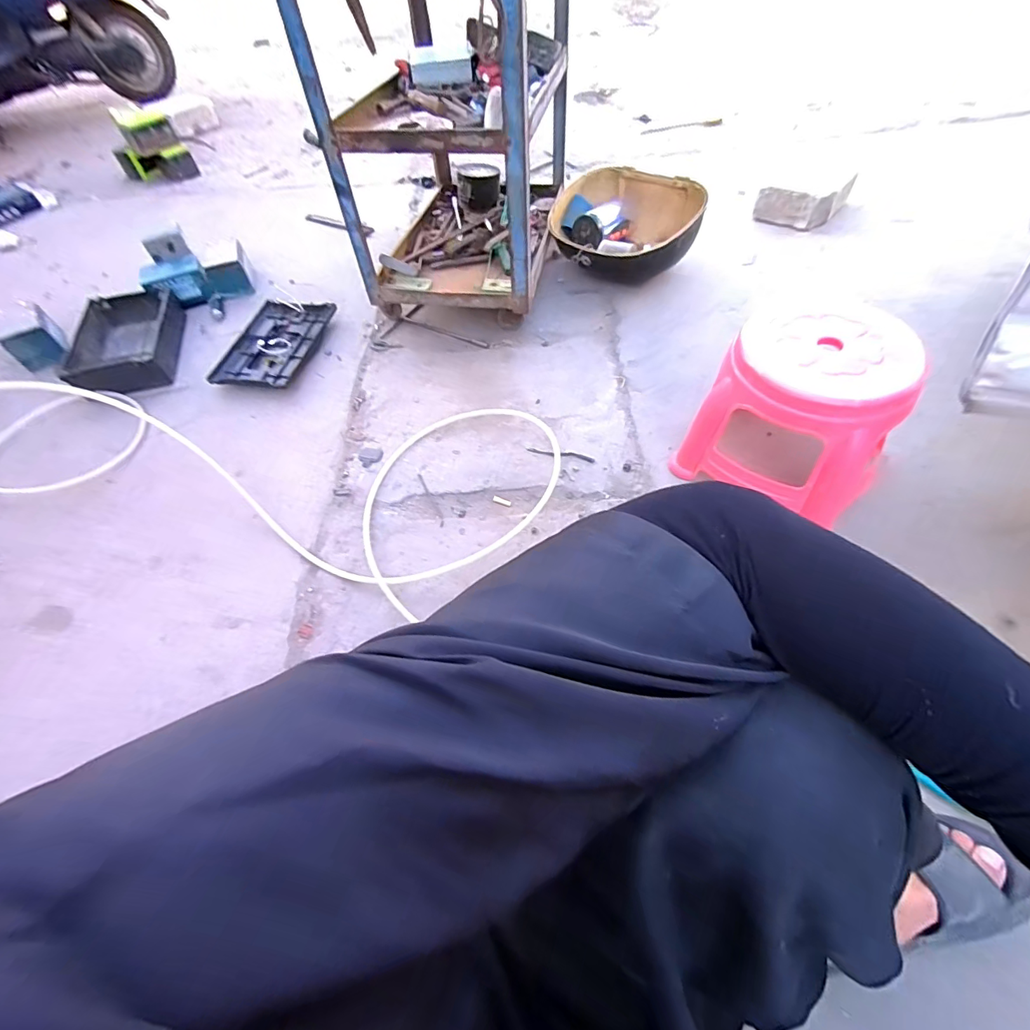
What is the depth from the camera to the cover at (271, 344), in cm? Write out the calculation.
Opposite edges: (208, 381), (336, 306)
True size across the line of sight ≈ 38.1 cm
Size in the image = √((336 - 208)² + (381 - 306)²) = 148 px
Focal length ≈ 460 px
Distance from the camera = focal length · true size / size in the image = 460 · 38.1 / 148 = 118.4 cm
